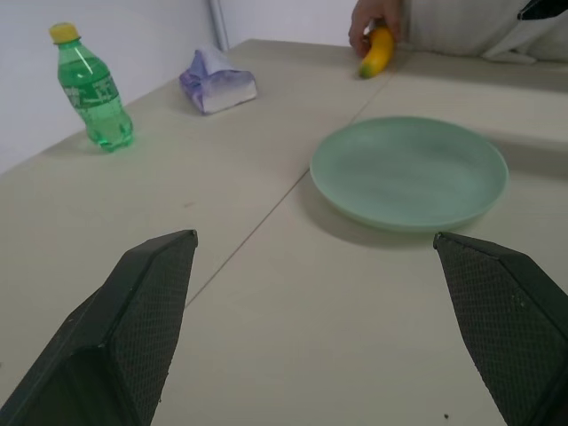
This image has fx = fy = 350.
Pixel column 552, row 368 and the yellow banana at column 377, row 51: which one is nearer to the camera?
Pixel column 552, row 368.
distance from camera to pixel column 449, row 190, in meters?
0.367 m.
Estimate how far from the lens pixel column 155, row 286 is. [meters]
0.073 m.
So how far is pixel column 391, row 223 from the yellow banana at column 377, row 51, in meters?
0.415 m.
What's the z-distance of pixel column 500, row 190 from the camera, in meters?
0.336 m.
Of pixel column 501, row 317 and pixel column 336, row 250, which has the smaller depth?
Pixel column 501, row 317.
